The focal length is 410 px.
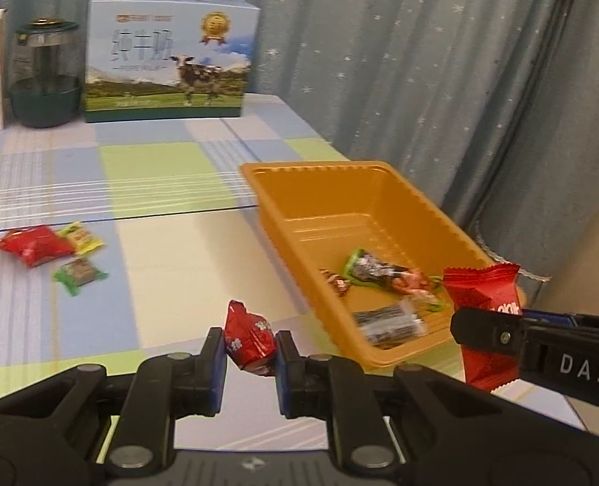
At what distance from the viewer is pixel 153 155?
539mm

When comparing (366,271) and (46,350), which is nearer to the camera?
(46,350)

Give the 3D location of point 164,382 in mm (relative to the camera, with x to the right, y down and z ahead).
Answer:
(-30, 32, 85)

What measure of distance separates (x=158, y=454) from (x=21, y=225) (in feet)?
1.368

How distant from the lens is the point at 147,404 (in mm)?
75

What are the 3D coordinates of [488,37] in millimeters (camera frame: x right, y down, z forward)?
(578, -599, 1020)

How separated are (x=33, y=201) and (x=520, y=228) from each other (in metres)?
1.352

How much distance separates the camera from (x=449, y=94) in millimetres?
1142

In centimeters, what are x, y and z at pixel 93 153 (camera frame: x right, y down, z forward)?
(-28.4, -12.6, 51.2)

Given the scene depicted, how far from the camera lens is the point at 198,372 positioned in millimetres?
100

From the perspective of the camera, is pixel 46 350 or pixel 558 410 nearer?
pixel 46 350

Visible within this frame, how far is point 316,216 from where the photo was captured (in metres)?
0.513

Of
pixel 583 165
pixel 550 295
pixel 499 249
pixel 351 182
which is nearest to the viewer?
pixel 351 182

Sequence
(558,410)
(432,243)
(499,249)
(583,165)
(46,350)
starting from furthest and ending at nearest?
(499,249), (583,165), (432,243), (558,410), (46,350)

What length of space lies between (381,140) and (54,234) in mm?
1100

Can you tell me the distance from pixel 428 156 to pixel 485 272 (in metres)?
1.159

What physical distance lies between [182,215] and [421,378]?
0.402 m

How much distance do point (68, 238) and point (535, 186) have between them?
1.287m

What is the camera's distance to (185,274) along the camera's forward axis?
0.386 meters

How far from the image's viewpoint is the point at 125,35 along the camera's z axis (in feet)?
1.719

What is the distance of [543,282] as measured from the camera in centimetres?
133.1

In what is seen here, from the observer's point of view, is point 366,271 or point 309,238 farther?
point 309,238

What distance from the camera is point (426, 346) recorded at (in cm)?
29.9
